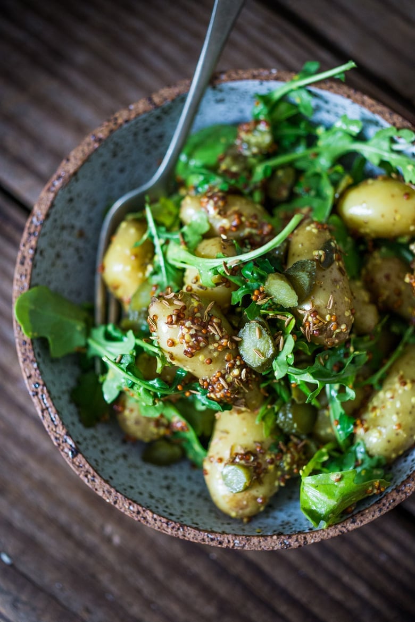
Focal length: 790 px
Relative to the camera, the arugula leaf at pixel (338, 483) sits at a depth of 31cm.
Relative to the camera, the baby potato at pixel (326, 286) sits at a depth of 31cm.
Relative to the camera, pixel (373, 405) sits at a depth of 34cm.
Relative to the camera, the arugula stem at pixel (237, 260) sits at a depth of 30cm.
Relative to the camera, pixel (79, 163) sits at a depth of 35cm.
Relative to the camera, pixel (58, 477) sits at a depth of 42cm.
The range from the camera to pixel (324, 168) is 36cm.
